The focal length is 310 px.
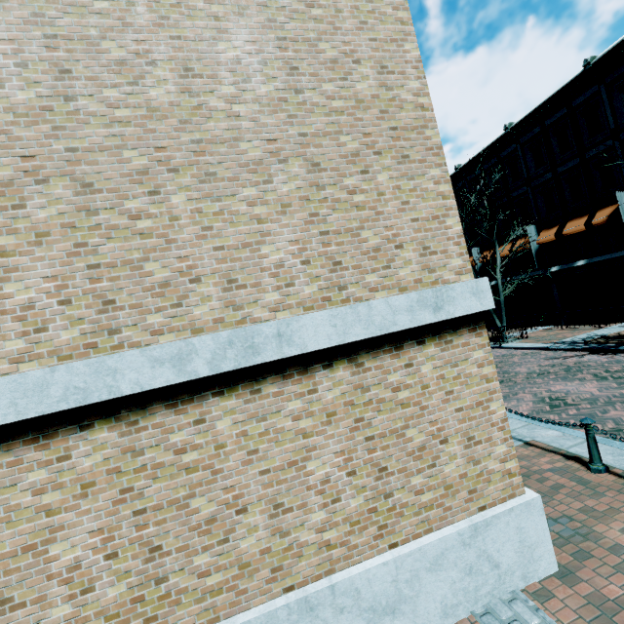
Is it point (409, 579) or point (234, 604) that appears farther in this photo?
point (409, 579)

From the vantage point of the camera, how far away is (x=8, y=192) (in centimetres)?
285

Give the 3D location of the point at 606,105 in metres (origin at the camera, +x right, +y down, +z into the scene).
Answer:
(15.17, -10.61, 16.05)

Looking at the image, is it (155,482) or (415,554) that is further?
(415,554)

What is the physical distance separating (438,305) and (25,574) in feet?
15.1

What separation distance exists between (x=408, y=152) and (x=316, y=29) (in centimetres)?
179

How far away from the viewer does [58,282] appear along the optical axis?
2.87m

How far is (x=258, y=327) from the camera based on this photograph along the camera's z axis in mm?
3135

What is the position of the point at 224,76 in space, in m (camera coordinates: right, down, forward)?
(-0.95, -2.56, 3.40)

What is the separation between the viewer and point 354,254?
3545mm

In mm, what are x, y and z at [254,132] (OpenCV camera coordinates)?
(-624, -1970, 3416)

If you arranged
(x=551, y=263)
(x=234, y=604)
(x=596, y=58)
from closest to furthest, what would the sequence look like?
(x=234, y=604) → (x=596, y=58) → (x=551, y=263)

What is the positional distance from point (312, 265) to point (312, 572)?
3143 mm

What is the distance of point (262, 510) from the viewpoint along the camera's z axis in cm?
309

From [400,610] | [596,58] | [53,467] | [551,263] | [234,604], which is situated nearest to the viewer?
[53,467]

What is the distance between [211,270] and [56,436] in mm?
2005

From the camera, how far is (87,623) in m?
2.69

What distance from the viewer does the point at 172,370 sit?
292cm

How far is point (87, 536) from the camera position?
2.74 meters

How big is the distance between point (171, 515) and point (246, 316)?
77.9 inches

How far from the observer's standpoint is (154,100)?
3.21 m

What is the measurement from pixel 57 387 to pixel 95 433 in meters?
0.52

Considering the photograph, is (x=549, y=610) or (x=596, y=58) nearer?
(x=549, y=610)
